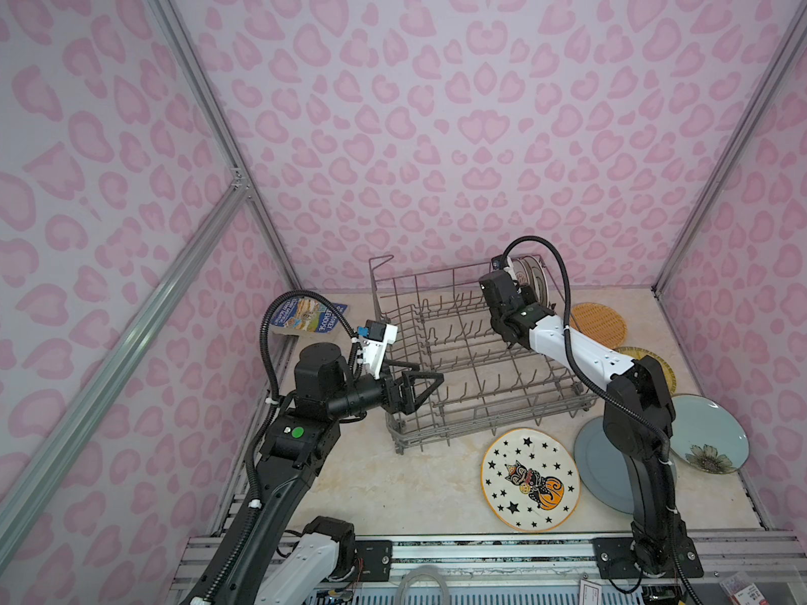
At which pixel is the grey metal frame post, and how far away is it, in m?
(241, 174), 0.920 m
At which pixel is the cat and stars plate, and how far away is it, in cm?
(530, 482), 83.7 cm
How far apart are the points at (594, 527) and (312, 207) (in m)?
1.042
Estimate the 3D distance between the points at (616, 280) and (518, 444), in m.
0.675
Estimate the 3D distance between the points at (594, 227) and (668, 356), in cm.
42.1
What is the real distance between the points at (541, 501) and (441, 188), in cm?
79.9
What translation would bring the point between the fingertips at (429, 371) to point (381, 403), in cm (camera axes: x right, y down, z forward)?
-7.3, 4.2, -6.5
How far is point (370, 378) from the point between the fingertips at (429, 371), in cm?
11.4
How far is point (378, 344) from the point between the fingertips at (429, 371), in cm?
11.5
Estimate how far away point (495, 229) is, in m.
1.094
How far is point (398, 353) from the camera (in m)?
1.028
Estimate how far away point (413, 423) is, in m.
0.903
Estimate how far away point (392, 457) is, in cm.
88.7
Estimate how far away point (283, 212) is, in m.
1.037
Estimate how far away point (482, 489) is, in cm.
81.6
